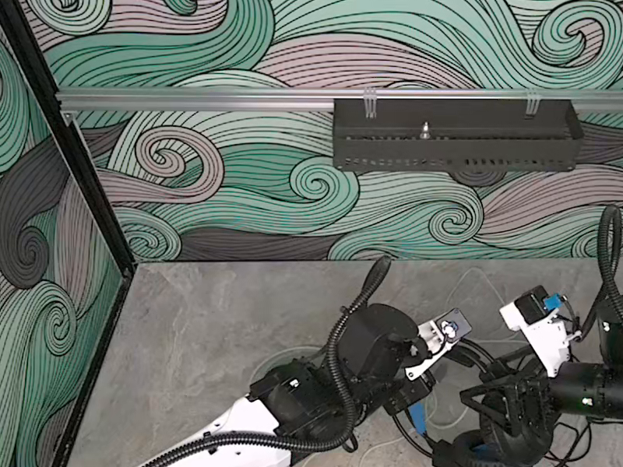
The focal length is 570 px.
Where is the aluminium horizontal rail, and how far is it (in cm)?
(615, 97), 98.1 cm
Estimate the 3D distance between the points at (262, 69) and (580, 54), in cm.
53.6
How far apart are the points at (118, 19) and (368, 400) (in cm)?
75.3
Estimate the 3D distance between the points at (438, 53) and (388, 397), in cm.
62.6
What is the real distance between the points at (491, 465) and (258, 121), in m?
0.725
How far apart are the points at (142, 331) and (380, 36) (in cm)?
71.0
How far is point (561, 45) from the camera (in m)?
0.931
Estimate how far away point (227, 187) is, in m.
1.151
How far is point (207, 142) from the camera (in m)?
1.073
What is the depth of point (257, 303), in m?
1.187
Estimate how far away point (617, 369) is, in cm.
55.2
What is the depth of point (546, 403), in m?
0.604
